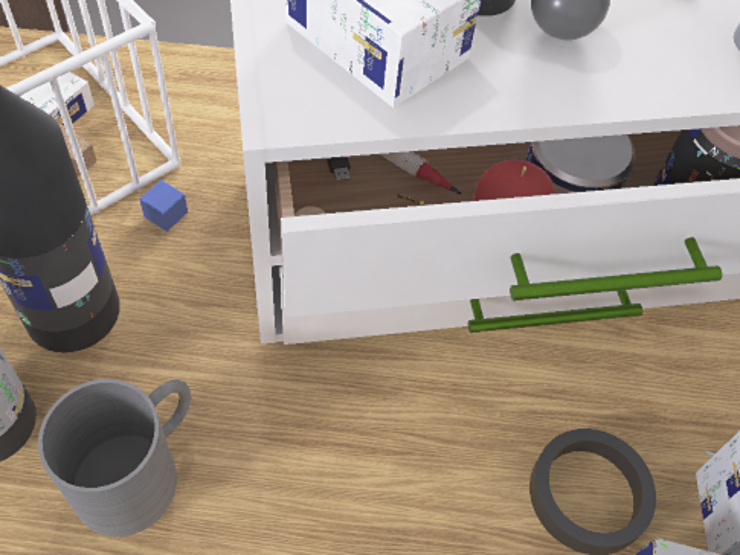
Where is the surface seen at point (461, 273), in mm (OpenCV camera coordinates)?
(67, -3, 625)

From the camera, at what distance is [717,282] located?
796 millimetres

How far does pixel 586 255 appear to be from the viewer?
63.0 centimetres

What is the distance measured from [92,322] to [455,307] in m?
0.323

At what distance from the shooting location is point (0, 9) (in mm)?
1546

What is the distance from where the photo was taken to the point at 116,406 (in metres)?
0.680

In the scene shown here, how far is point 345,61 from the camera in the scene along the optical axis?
60.1 centimetres

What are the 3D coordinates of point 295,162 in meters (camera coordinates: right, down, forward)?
(-0.064, -0.099, 0.721)

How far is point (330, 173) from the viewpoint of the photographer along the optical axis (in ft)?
2.353

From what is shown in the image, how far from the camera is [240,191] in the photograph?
34.80 inches

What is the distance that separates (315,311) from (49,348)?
0.283 metres

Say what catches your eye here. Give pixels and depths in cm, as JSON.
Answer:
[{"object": "cube", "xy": [164, 205], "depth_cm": 82.9}]

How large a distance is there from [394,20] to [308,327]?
1.002 feet

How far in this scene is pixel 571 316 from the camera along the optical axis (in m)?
0.737
